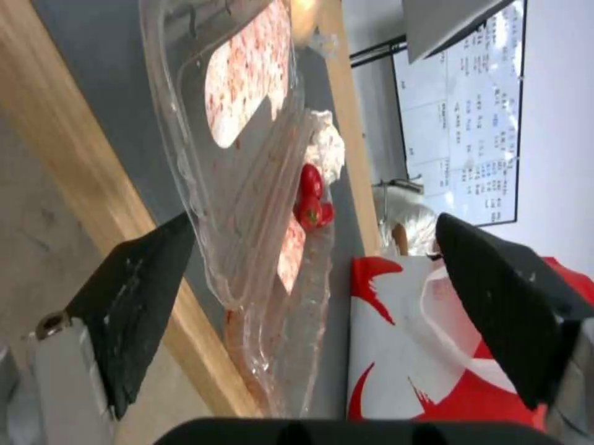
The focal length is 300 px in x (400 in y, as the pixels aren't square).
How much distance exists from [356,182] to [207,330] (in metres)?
0.510

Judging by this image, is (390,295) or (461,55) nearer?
(390,295)

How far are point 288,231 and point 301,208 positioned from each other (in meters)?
0.033

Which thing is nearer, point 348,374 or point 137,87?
point 137,87

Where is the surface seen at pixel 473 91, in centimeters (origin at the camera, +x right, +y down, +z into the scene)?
(152.5, -85.4, 255.8)

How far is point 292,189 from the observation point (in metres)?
0.259

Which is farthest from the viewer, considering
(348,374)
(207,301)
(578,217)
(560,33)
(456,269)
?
(578,217)

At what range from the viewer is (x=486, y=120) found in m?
2.623

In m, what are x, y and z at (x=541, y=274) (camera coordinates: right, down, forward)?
(0.069, 0.011, 0.083)

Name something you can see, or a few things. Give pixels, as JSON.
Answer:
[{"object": "tray", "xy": [247, 185]}]

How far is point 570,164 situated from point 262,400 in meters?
3.389

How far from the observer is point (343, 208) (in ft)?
1.645

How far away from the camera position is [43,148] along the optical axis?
11.9 cm

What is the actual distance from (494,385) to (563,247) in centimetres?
355.1

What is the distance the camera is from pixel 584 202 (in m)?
2.675

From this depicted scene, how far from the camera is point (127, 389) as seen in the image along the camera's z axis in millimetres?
79

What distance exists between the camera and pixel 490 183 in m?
2.844

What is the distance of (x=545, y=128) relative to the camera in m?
2.497
